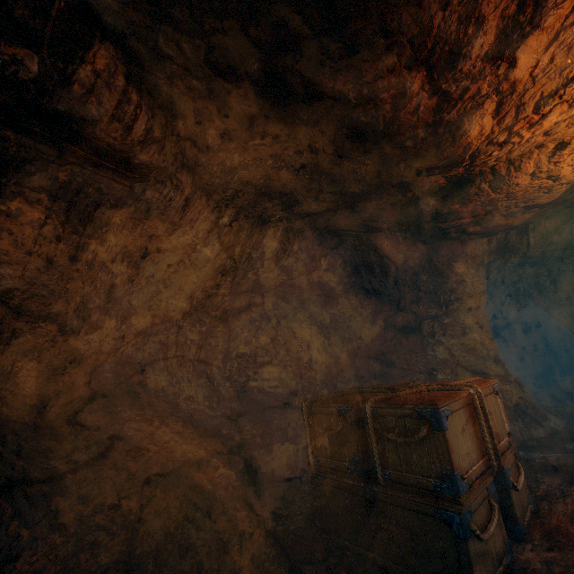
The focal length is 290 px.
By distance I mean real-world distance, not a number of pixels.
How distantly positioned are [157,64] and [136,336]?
3.74 meters

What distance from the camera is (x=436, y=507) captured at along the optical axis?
2812 millimetres

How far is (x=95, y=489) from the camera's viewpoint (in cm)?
314

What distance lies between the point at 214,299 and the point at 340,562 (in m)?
4.10

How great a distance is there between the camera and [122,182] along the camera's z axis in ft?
10.7

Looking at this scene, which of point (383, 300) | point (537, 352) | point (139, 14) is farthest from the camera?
point (537, 352)

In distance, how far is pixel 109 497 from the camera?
316cm

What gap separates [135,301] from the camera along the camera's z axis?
183 inches

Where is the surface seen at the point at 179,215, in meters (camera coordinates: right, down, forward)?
(-1.59, -1.05, 4.25)

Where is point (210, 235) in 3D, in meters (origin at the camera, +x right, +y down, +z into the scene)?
(-1.29, -0.87, 4.83)

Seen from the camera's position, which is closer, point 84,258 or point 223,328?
point 84,258

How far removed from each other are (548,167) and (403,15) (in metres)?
3.62

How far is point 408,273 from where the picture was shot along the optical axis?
8070mm

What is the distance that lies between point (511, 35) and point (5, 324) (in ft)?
18.7

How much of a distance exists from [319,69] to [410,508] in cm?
450

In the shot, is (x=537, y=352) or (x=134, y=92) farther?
(x=537, y=352)

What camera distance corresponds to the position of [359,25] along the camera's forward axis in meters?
2.40

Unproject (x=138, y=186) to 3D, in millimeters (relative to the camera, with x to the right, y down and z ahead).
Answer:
(-1772, -1204, 3426)

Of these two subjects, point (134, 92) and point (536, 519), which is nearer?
point (134, 92)

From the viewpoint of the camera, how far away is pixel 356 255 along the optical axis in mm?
7430

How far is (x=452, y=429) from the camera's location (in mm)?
3055

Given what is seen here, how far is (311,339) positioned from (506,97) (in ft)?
18.2

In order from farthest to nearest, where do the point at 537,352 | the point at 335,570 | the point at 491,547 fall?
the point at 537,352
the point at 335,570
the point at 491,547
